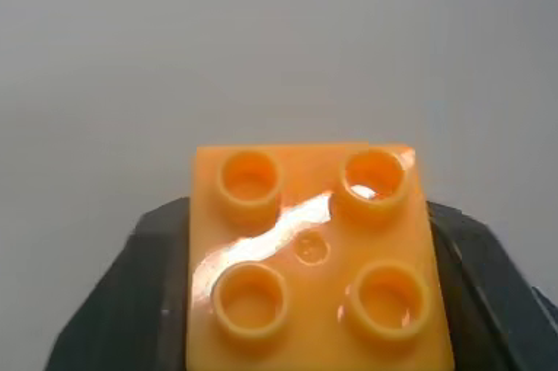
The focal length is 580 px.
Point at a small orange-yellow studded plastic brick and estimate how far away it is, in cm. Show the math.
Pixel: (318, 312)
Opposite edges: (190, 281), (438, 273)
Apparent span = √((438 − 190)² + (281 − 273)²) = 248 px
Real span ≈ 3.2 cm
Depth = focal length × real span ÷ apparent span = 580 × 3.2 ÷ 248 = 7.5 cm
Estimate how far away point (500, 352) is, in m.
0.060
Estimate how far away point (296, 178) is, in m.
0.082
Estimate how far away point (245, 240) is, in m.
0.078
